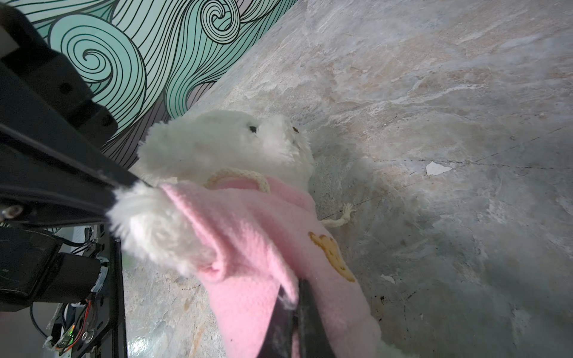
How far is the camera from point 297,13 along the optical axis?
0.546 meters

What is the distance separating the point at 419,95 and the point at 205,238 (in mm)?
287

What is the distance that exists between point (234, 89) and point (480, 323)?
530 millimetres

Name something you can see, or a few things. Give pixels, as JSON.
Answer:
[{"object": "cream cord collar", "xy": [239, 173]}, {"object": "pink shirt", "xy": [263, 223]}]

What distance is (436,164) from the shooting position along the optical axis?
0.206 metres

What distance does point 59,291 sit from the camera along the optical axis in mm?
288

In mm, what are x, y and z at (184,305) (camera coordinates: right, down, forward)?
(-140, 153, 254)

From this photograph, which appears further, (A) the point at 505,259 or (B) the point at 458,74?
(B) the point at 458,74

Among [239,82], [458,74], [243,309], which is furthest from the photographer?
[239,82]

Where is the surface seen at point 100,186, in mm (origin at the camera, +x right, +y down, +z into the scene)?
(-75, 4, 77)

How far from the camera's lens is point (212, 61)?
1.882ft

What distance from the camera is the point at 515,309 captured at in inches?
5.43

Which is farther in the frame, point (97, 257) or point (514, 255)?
point (97, 257)

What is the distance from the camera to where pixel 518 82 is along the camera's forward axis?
21.1cm

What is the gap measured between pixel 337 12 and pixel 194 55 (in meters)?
0.380

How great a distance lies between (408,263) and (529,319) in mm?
73

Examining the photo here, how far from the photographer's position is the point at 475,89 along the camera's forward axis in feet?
0.745

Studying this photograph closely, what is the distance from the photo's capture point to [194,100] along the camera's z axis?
59.1 cm
